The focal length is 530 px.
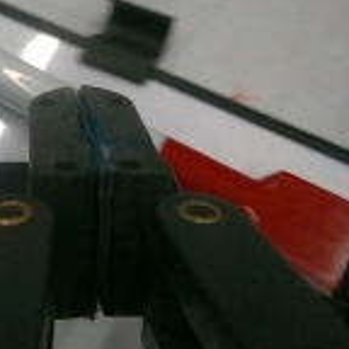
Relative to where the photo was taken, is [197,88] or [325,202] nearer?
[325,202]

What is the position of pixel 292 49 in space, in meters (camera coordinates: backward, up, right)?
(-0.135, 0.030, 0.027)

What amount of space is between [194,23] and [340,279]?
0.071m

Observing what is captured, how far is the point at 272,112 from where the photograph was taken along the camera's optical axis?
128mm

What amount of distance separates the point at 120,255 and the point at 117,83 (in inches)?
2.21

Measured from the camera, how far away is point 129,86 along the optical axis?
121 mm

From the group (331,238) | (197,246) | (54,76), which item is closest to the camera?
(197,246)

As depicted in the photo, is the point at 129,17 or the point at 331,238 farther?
the point at 129,17

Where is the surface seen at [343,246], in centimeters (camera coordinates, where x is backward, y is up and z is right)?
(-9.4, -1.2, 2.6)

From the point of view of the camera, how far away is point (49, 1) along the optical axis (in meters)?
0.130

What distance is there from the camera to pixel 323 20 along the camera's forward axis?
0.140 meters

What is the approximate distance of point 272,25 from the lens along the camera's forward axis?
137 mm

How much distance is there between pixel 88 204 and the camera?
73 mm

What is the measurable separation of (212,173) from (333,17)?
0.065m

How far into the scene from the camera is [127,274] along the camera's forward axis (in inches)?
2.96

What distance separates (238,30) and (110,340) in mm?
80

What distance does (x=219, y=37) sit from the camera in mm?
134

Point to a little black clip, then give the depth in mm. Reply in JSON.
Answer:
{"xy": [129, 37], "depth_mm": 124}
